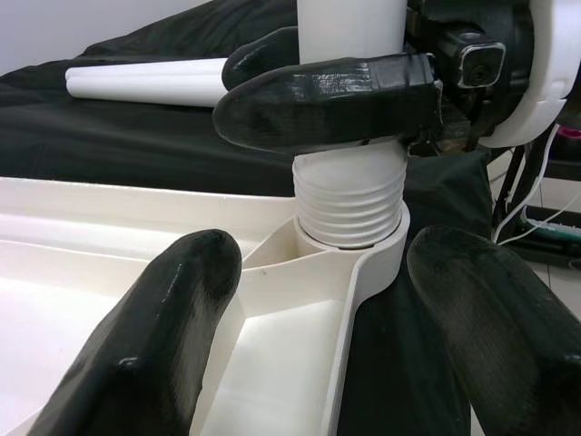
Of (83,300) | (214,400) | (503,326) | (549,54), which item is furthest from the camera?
(83,300)

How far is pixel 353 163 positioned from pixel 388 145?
1.4 centimetres

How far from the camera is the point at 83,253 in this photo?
0.636ft

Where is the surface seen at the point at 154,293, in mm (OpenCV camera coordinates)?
(-25, 14, 64)

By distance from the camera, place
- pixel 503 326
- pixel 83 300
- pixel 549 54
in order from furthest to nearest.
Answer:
pixel 83 300, pixel 549 54, pixel 503 326

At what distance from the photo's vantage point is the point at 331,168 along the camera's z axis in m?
0.143

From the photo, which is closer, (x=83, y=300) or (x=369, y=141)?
(x=369, y=141)

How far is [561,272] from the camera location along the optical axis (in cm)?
91.0

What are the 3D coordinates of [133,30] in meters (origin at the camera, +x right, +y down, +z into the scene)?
(-0.291, -0.344, 0.655)

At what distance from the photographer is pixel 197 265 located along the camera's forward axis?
7.5 centimetres

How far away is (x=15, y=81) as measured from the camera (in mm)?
511

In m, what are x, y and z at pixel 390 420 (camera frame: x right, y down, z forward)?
(0.041, 0.084, 0.147)

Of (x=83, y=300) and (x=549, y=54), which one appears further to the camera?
(x=83, y=300)

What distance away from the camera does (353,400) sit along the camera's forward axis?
15.5 centimetres

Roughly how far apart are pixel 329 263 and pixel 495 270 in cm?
10.4

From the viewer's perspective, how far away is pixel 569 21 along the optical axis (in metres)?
0.103

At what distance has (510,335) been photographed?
0.061 meters

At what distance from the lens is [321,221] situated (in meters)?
0.167

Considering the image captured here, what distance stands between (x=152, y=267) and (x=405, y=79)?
8.8 cm

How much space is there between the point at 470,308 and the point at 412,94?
0.218ft
